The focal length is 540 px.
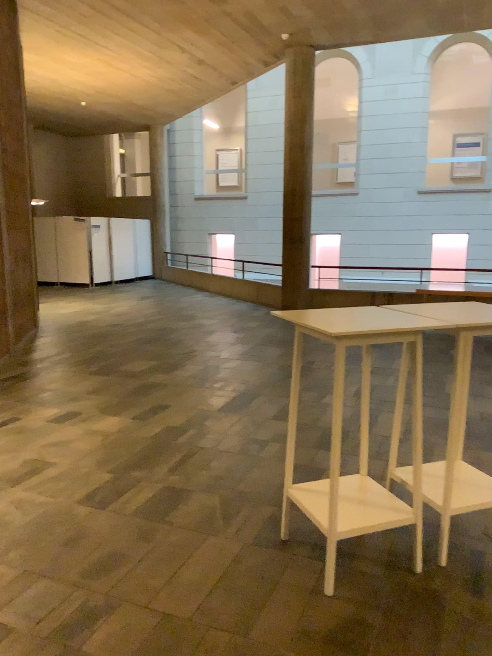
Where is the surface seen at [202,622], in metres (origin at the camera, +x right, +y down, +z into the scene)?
(-0.18, 1.19, 2.18)

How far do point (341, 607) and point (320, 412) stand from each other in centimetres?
237

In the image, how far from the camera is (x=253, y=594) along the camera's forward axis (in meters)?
2.35

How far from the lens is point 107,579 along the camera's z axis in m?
2.45

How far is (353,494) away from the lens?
2.62m

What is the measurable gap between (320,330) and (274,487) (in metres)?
1.45

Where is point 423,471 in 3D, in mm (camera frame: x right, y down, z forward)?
(863, 714, 2670)

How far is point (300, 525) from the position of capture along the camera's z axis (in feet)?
9.20

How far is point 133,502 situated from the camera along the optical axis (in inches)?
124

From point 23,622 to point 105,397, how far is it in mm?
2853

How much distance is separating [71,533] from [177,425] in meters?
1.60

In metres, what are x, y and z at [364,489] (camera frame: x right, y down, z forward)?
(0.58, 0.81, 2.69)

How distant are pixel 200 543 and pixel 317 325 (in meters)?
1.29

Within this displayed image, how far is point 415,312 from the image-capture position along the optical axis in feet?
7.98

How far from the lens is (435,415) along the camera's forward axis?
4.32m

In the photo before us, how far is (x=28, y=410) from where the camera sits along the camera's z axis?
4.61 m

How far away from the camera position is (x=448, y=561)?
8.48 ft

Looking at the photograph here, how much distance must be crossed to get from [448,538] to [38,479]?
8.00ft
